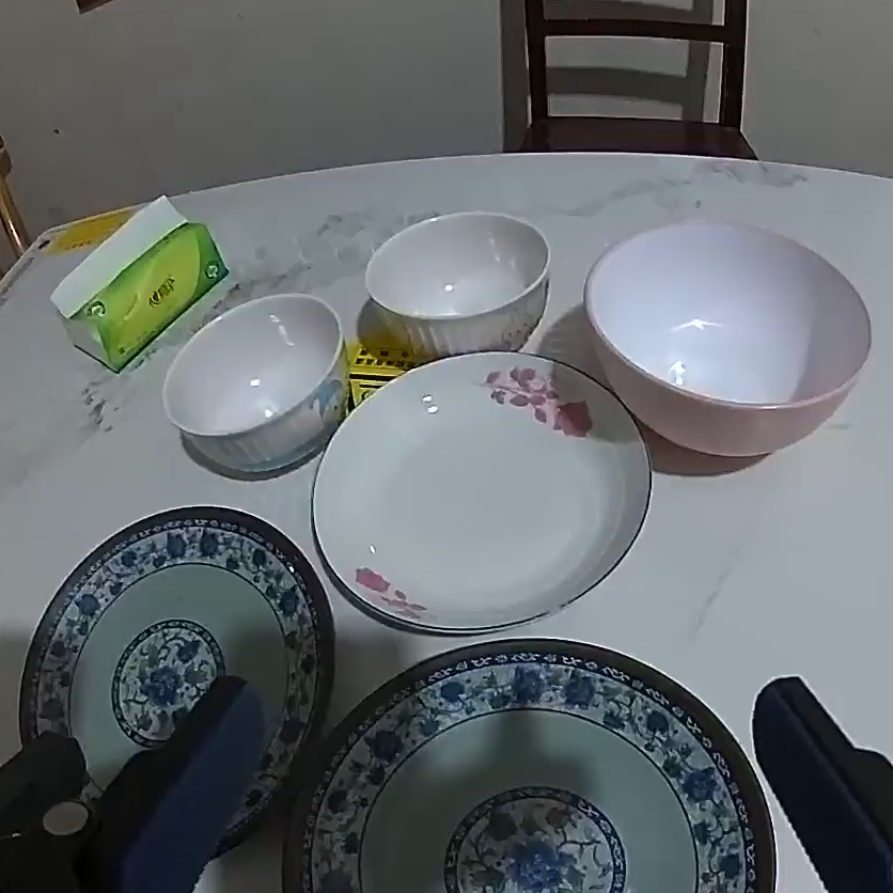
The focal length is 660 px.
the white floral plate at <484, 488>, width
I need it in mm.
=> 171 mm
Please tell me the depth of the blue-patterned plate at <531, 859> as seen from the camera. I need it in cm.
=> 24.0 cm
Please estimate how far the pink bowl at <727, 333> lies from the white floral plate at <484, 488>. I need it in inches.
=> 7.1 in
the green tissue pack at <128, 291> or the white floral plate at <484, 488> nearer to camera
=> the white floral plate
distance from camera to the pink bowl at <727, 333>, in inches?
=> 15.1 in
